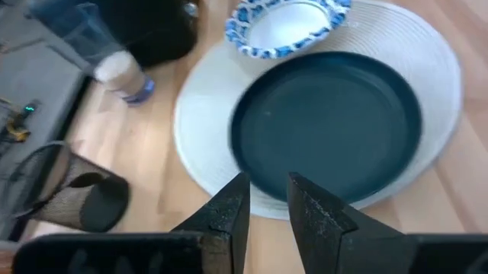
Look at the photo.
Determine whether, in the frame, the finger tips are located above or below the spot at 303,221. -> Above.
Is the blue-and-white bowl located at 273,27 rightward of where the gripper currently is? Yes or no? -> Yes.
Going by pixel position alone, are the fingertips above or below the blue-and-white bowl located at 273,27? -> Below.
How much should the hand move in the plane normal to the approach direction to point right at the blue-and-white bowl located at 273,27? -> Right 34 mm; up 92 mm.
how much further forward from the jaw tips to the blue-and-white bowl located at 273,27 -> 354 mm.
